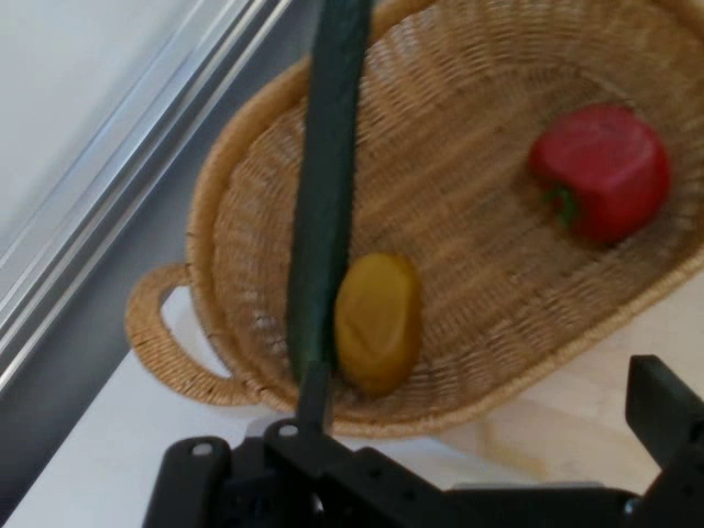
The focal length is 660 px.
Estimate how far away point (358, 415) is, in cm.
40.6
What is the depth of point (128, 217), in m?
0.626
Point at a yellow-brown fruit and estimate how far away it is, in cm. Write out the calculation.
Pixel: (376, 321)
Edge pixels: (378, 252), (378, 397)
Apparent span = 397 − 252 = 145 px
Physical span ≈ 9.0 cm
Depth = focal length × physical span ÷ apparent span = 660 × 9.0 ÷ 145 = 41.0 cm
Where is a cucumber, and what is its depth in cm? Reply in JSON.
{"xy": [325, 187], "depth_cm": 43.2}
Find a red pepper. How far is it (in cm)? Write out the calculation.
Pixel: (604, 169)
Edge pixels: (568, 114), (643, 227)
Apparent span = √((643 − 568)² + (227 − 114)²) = 136 px
Physical span ≈ 8.0 cm
Depth = focal length × physical span ÷ apparent span = 660 × 8.0 ÷ 136 = 38.8 cm
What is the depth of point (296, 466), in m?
0.118
